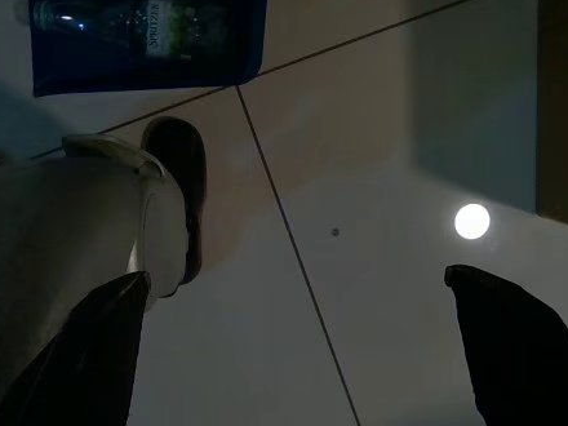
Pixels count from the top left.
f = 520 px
What's the depth to point (x=389, y=292)? -> 0.649 m
Say how far point (x=389, y=292) is from point (x=149, y=45). -> 0.399 m
Give me the depth of point (x=138, y=110). -> 0.564 m
Which one's nearer, point (x=319, y=45) or point (x=125, y=296)? -> point (x=125, y=296)
What's the as-the-crow-flies distance from point (x=138, y=110) to point (x=125, y=296)? -> 0.499 m
